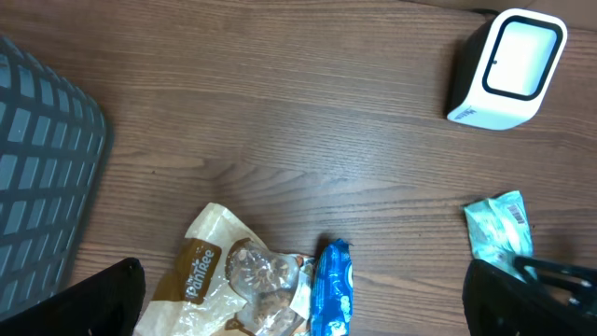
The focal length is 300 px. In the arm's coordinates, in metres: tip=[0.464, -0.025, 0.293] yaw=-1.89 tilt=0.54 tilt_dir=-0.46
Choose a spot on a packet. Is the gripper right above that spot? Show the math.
Packet: at (496, 215)
Spot straight below the gripper: (279, 212)
Gap right in the image: about 0.281 m
Gap up in the image: about -0.001 m
Image right, in the arm's axes = (cos(yaw), sin(yaw)) = (cos(-1.89), sin(-1.89)) = (-0.314, -0.949)
Image up, in the arm's axes = (-sin(yaw), cos(yaw)) = (0.949, -0.314)
Move = gap right * image right + gap up * image up = 0.281 * (-0.314, -0.949) + (-0.001) * (0.949, -0.314) = (-0.089, -0.266) m
Target = tip + move = (0.464, -0.025) + (-0.089, -0.266) = (0.375, -0.291) m
Length of the move = sqrt((-0.089)^2 + (-0.266)^2) = 0.280 m
Lined up (within 0.02 m)? 0.280 >= 0.02, so no
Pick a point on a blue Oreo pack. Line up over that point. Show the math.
Blue Oreo pack: at (332, 287)
Spot straight below the gripper: (279, 212)
Gap right in the image: about 0.061 m
Gap up in the image: about -0.083 m
Image right, in the arm's axes = (cos(yaw), sin(yaw)) = (cos(-1.89), sin(-1.89)) = (-0.314, -0.949)
Image up, in the arm's axes = (-sin(yaw), cos(yaw)) = (0.949, -0.314)
Move = gap right * image right + gap up * image up = 0.061 * (-0.314, -0.949) + (-0.083) * (0.949, -0.314) = (-0.098, -0.032) m
Target = tip + move = (0.464, -0.025) + (-0.098, -0.032) = (0.366, -0.057) m
Length of the move = sqrt((-0.098)^2 + (-0.032)^2) = 0.103 m
Lined up before moving (within 0.02 m)? 0.103 >= 0.02, so no
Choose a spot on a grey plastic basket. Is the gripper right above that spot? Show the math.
Grey plastic basket: at (54, 129)
Spot straight below the gripper: (279, 212)
Gap right in the image: about -0.206 m
Gap up in the image: about 0.081 m
Image right, in the arm's axes = (cos(yaw), sin(yaw)) = (cos(-1.89), sin(-1.89)) = (-0.314, -0.949)
Image up, in the arm's axes = (-sin(yaw), cos(yaw)) = (0.949, -0.314)
Move = gap right * image right + gap up * image up = -0.206 * (-0.314, -0.949) + 0.081 * (0.949, -0.314) = (0.142, 0.170) m
Target = tip + move = (0.464, -0.025) + (0.142, 0.170) = (0.606, 0.145) m
Length of the move = sqrt(0.142^2 + 0.170^2) = 0.222 m
Lined up (within 0.02 m)? 0.222 >= 0.02, so no
